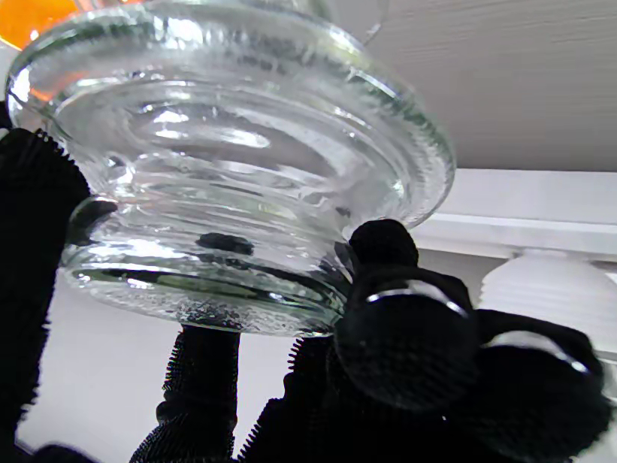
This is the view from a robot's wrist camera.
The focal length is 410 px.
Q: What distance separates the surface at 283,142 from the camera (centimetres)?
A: ~9.5 centimetres
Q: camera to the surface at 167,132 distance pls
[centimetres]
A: ~9.2 centimetres
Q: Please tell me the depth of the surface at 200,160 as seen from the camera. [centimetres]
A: ~9.4 centimetres
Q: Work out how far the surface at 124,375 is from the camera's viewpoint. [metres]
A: ~0.442 metres
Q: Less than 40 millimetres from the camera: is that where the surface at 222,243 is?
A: Nope
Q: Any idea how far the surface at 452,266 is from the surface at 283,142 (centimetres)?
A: ~34.7 centimetres
